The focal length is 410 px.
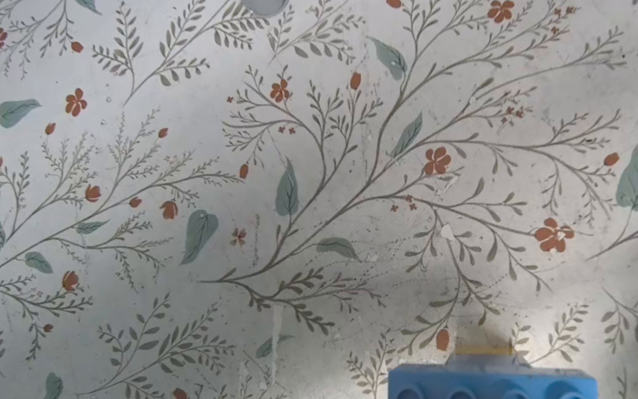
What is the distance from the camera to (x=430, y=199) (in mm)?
226

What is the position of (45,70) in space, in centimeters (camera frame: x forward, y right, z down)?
(34.5, -17.5, -7.6)

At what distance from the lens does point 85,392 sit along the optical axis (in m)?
0.28

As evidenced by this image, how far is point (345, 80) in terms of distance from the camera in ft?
0.86

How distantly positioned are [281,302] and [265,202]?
0.06m

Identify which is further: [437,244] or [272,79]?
[272,79]

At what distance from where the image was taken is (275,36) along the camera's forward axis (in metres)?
0.29

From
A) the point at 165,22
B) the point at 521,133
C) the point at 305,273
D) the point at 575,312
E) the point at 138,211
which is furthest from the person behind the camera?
the point at 165,22

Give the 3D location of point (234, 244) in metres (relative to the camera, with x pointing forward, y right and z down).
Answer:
(0.265, -0.047, 0.027)

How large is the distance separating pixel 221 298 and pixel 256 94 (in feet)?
0.39

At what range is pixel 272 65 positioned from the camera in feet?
0.93

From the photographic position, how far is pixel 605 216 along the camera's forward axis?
18.9cm

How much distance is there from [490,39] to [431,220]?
105mm

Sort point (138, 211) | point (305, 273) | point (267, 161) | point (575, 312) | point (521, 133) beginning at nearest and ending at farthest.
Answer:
1. point (575, 312)
2. point (521, 133)
3. point (305, 273)
4. point (267, 161)
5. point (138, 211)

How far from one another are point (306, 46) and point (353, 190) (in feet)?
0.30

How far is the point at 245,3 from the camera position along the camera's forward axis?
286mm

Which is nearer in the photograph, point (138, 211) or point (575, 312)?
point (575, 312)

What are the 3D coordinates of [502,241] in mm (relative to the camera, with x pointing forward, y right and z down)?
(206, 100, 21)

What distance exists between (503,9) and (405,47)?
60mm

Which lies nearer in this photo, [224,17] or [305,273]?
[305,273]

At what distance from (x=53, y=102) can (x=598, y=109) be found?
347 mm

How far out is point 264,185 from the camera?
0.27 metres

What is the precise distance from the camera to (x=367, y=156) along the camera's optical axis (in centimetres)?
24.6
